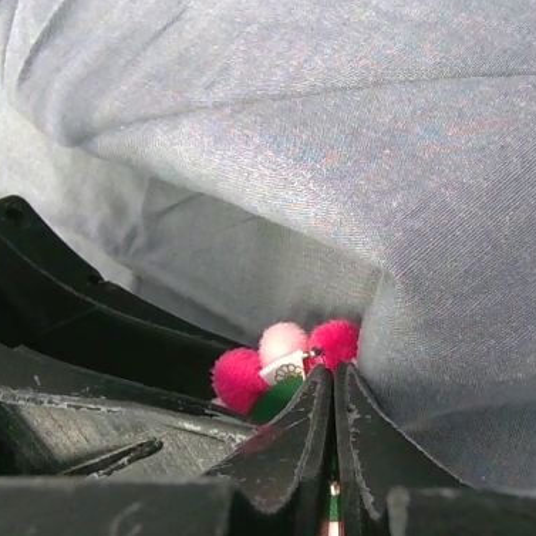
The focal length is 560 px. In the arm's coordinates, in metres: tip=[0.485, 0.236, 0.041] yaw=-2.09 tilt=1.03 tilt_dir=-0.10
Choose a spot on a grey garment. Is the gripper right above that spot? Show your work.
Grey garment: at (529, 169)
Going straight down, the gripper lands at: (371, 369)
Offset right in the picture ~ 0.055 m
Offset up in the picture ~ 0.044 m
Picture right, in the arm's axes = (cos(yaw), sin(yaw)) = (cos(-2.09), sin(-2.09)) = (-0.496, -0.868)
Picture up, in the arm's axes = (-sin(yaw), cos(yaw)) = (0.868, -0.496)
Move = offset right * picture right + offset up * picture up = 0.055 * (-0.496, -0.868) + 0.044 * (0.868, -0.496) = (0.011, -0.070) m
Target = tip + move = (0.485, 0.236) + (0.011, -0.070) = (0.496, 0.166) m
Distance to move = sqrt(0.011**2 + (-0.070)**2) = 0.071 m
Lined up (within 0.02 m)? 0.071 >= 0.02, so no
